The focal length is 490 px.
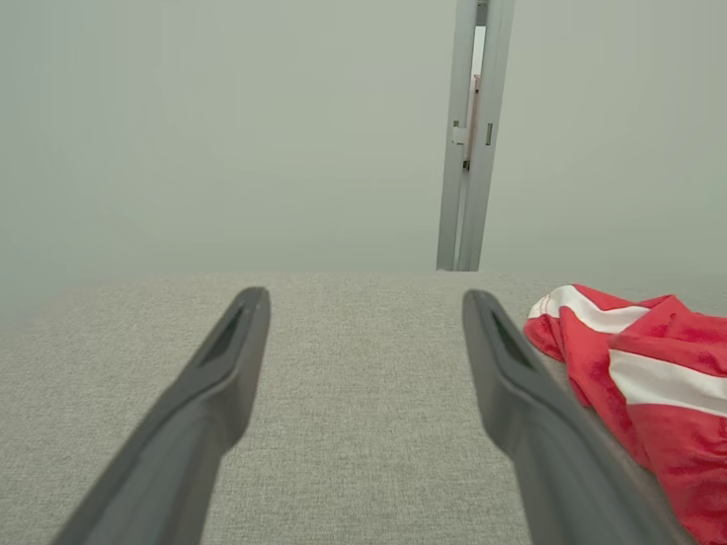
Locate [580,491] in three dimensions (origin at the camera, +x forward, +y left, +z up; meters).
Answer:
(0.064, -0.029, -0.029)

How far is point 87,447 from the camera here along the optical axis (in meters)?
0.29

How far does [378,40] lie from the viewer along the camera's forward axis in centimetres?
74.2

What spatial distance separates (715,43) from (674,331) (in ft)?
2.24

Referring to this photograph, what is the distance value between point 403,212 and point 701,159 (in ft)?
1.68

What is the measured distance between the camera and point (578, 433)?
0.07 m

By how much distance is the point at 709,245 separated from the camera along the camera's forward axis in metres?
0.89

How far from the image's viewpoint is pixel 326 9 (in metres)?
0.72

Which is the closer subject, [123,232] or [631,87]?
[631,87]

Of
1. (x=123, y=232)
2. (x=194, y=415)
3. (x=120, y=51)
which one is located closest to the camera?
(x=194, y=415)

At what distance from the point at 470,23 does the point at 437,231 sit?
33.5 centimetres

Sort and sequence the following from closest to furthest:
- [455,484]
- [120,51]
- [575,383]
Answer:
[455,484] → [575,383] → [120,51]

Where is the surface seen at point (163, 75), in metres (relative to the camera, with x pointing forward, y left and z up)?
(0.746, 0.314, 0.312)

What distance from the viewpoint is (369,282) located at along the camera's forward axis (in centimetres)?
51.7

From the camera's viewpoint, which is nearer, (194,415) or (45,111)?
(194,415)

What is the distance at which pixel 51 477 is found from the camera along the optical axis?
27.0 centimetres

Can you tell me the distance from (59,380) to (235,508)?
0.20 metres

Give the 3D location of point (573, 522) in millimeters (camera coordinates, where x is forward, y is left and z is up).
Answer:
(62, -27, -32)

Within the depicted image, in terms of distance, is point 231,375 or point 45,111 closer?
point 231,375

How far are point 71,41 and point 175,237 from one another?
34.1cm

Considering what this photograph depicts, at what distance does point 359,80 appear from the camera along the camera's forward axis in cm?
76.2

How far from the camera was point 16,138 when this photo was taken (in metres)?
0.77

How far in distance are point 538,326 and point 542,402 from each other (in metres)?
0.33
